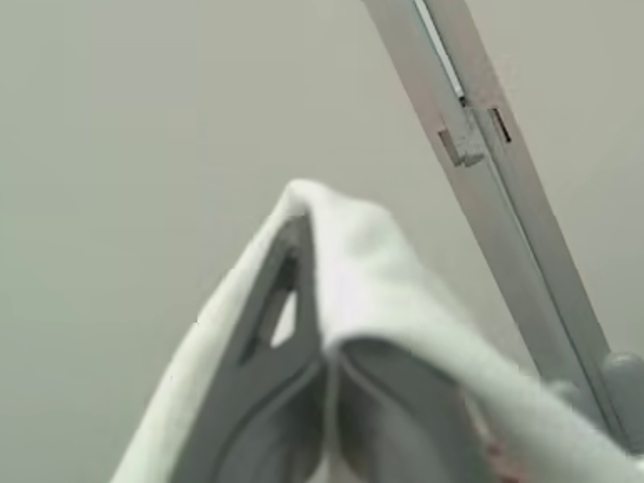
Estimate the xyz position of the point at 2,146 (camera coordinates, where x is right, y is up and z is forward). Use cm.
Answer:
(-32.0, 9.6, 81.4)

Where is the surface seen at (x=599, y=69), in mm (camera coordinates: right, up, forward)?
(216, 134, 637)

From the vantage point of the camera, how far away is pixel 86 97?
76.3cm

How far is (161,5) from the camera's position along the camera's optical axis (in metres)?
0.70

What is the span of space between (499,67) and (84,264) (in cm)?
46.1

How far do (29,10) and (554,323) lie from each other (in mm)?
551

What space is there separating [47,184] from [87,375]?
223 millimetres

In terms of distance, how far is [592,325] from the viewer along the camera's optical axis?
728 millimetres

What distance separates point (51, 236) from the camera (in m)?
0.84

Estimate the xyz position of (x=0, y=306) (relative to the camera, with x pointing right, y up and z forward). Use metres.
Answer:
(-0.352, -0.071, 0.905)

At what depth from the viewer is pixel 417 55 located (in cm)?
66.4

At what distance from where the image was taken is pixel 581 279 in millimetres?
716

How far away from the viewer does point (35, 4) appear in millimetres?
735

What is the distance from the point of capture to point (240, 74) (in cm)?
70.9

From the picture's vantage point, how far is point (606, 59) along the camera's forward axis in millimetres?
632
